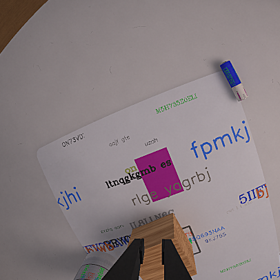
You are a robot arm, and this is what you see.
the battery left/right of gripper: right
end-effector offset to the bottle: left: 3.5 inches, down: 3.7 inches, forward: 1.8 inches
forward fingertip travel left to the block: 1.7 inches
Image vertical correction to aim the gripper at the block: down
